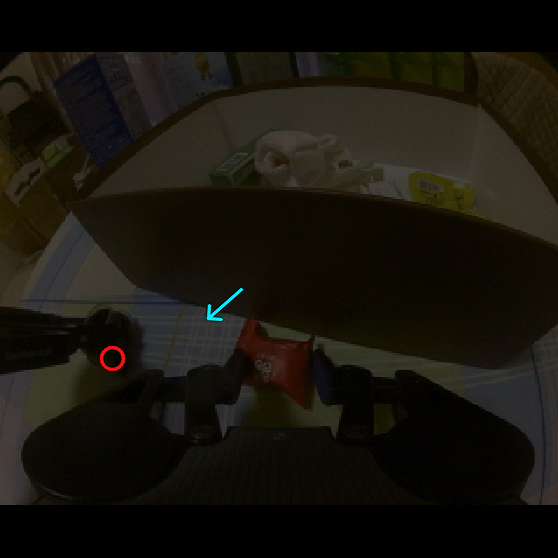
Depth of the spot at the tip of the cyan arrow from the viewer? 202 mm
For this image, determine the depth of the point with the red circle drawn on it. 174 mm
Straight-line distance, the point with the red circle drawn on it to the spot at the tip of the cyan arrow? 89 mm
